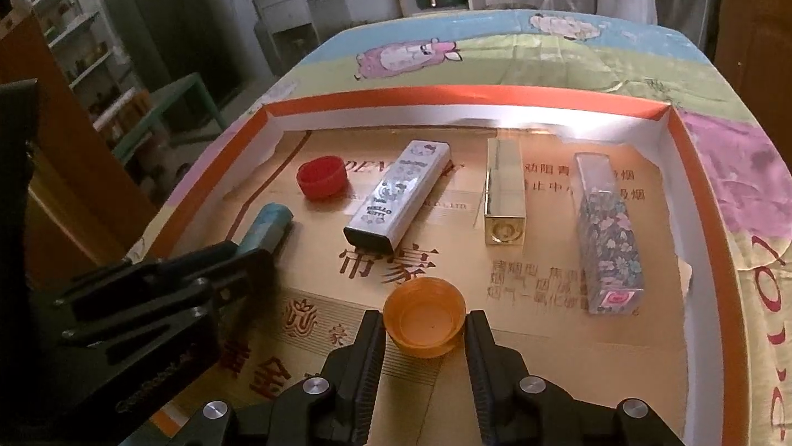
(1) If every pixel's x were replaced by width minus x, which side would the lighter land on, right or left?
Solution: right
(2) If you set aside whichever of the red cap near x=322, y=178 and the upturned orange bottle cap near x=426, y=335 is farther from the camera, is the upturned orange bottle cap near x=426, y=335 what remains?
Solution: yes
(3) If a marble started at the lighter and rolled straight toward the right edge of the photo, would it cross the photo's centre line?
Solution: yes
